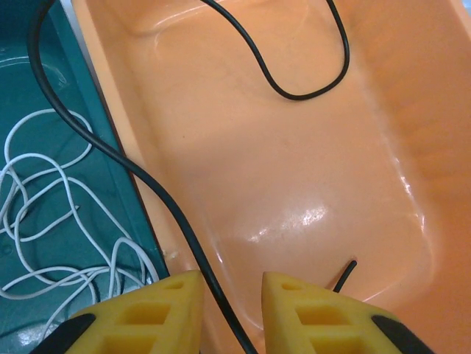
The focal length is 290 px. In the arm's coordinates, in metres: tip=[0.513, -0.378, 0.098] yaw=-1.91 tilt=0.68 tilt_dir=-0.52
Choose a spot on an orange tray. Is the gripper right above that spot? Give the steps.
Orange tray: pixel (293, 188)
Where the gripper would land: (214, 266)
Gap right in the image ≈ 0.046 m
Gap up in the image ≈ 0.046 m
Image right, in the arm's axes = (cos(yaw), sin(yaw)) = (cos(-1.91), sin(-1.91)) = (-0.333, -0.943)
Image up, in the arm's axes = (-sin(yaw), cos(yaw)) = (0.943, -0.333)
Move = gap right * image right + gap up * image up = 0.046 * (-0.333, -0.943) + 0.046 * (0.943, -0.333) = (0.028, -0.059) m
New position = tip + move = (0.513, -0.378) + (0.028, -0.059) = (0.541, -0.437) m
Length of the move = sqrt(0.028^2 + (-0.059)^2) = 0.065 m
Lined up (within 0.02 m)? 0.065 >= 0.02, so no
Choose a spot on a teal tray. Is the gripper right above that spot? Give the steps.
Teal tray: pixel (66, 246)
Where the gripper would land: (214, 266)
Gap right in the image ≈ -0.080 m
Gap up in the image ≈ 0.011 m
Image right, in the arm's axes = (cos(yaw), sin(yaw)) = (cos(-1.91), sin(-1.91)) = (-0.333, -0.943)
Image up, in the arm's axes = (-sin(yaw), cos(yaw)) = (0.943, -0.333)
Move = gap right * image right + gap up * image up = -0.080 * (-0.333, -0.943) + 0.011 * (0.943, -0.333) = (0.037, 0.072) m
New position = tip + move = (0.513, -0.378) + (0.037, 0.072) = (0.550, -0.306) m
Length of the move = sqrt(0.037^2 + 0.072^2) = 0.081 m
Lined up (within 0.02 m)? 0.081 >= 0.02, so no
